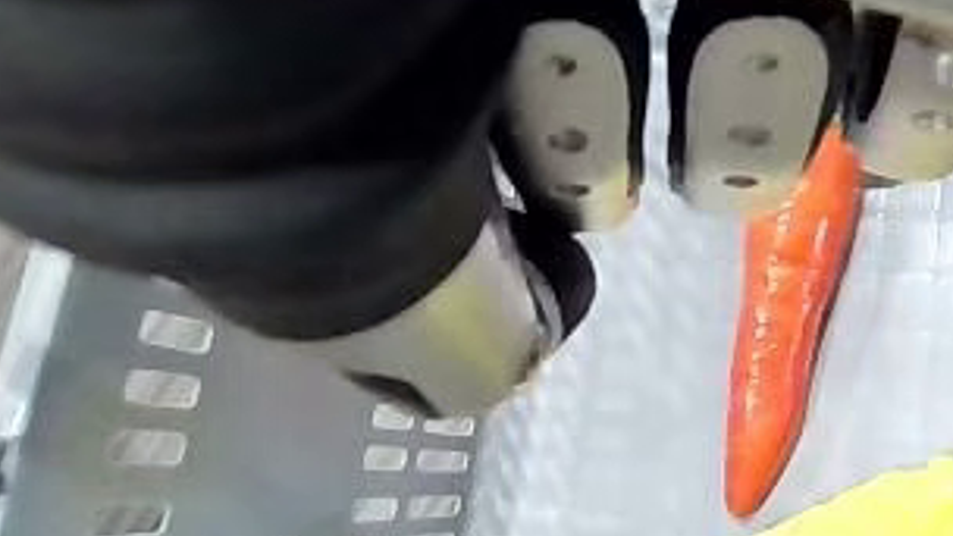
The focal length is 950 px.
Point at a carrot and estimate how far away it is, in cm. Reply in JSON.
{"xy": [800, 242], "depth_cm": 32.6}
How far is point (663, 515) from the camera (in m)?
0.34
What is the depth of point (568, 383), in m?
0.36
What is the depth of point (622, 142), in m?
0.10
